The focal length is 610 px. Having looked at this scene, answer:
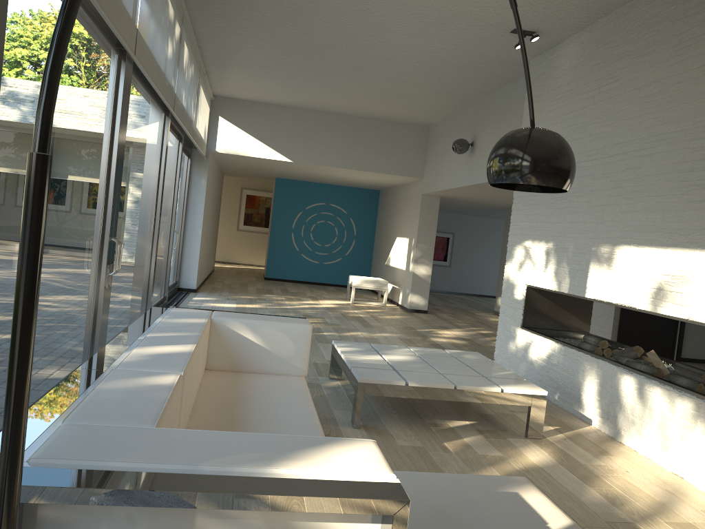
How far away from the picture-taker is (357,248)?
13357mm

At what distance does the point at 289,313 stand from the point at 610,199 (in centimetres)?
491

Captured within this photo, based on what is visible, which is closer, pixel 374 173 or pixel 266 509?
pixel 266 509

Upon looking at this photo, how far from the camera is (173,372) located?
197 cm

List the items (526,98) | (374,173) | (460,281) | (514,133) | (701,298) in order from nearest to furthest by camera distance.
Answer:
(514,133) → (701,298) → (526,98) → (374,173) → (460,281)

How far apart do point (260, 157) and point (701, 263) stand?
716 cm

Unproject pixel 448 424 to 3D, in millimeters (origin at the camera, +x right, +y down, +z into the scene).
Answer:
(624, 1091, 3966)

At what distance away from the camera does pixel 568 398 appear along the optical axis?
184 inches

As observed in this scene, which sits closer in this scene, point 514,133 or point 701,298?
point 514,133

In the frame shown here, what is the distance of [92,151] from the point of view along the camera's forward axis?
328 centimetres

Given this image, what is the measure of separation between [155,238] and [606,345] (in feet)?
13.0

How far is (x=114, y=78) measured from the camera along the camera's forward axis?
11.8ft

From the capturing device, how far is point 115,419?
1.46 m

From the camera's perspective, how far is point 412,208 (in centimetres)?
1052

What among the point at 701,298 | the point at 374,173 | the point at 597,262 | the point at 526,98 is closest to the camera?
the point at 701,298

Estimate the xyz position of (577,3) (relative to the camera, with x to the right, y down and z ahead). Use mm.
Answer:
(1676, -1884, 4538)

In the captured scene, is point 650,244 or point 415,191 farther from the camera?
point 415,191

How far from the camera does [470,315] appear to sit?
1054 centimetres

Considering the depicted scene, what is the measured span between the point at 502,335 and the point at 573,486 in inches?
114

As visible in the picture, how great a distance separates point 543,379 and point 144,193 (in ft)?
11.9

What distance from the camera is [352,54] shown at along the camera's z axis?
6.44m

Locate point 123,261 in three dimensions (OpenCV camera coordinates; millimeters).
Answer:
(-1650, 34, 4400)

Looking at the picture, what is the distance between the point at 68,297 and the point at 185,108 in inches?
148
